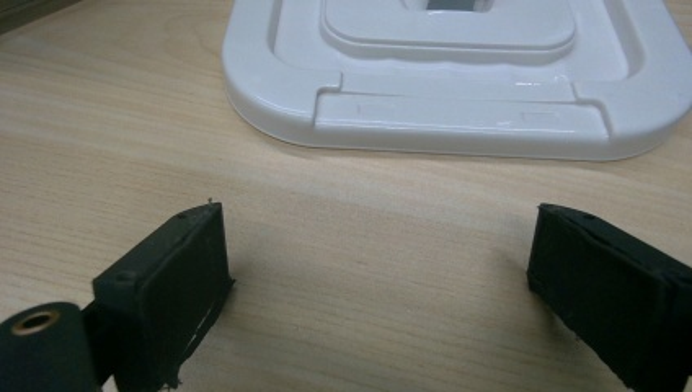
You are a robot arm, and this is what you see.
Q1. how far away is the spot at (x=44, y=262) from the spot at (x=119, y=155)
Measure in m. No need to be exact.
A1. Around 0.04 m.

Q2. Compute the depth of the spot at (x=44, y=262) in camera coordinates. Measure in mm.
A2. Around 103 mm.

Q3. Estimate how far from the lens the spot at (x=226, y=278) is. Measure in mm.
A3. Around 90 mm.

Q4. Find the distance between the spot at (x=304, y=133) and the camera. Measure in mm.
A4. Around 115 mm.

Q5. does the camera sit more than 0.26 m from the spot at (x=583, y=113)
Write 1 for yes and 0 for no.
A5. 0

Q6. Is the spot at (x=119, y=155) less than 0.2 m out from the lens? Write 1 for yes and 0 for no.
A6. 1

